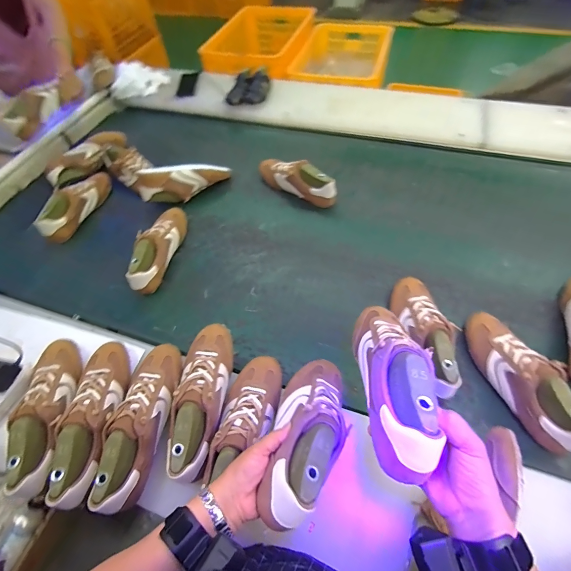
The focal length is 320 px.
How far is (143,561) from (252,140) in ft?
3.658

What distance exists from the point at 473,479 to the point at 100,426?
50.2cm

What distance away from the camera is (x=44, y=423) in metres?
0.512

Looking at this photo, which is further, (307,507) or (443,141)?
(443,141)

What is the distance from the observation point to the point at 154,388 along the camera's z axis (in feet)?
1.795

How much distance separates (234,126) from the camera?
1.172 metres

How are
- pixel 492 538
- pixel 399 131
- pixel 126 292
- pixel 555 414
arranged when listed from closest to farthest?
pixel 492 538, pixel 555 414, pixel 126 292, pixel 399 131

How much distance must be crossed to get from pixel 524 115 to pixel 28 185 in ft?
5.313

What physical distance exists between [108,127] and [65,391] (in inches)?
39.26

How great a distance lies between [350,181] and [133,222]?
0.659 meters

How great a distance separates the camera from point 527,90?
1672 mm

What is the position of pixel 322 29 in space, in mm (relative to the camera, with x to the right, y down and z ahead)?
(201, -1408, 1756)

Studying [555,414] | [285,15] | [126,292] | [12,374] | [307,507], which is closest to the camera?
[307,507]

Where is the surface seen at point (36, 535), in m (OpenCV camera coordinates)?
(-0.697, 0.698, 0.894)

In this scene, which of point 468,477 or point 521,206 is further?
point 521,206

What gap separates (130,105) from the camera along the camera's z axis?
121.4 centimetres

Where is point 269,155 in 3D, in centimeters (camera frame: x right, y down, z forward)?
(-5.3, -43.6, 107.1)

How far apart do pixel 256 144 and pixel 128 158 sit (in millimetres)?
412

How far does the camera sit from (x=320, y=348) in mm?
683

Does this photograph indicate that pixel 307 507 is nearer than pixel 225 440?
Yes

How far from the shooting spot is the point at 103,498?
45.0cm

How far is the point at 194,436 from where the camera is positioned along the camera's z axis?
1.591ft

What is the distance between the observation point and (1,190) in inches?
39.40
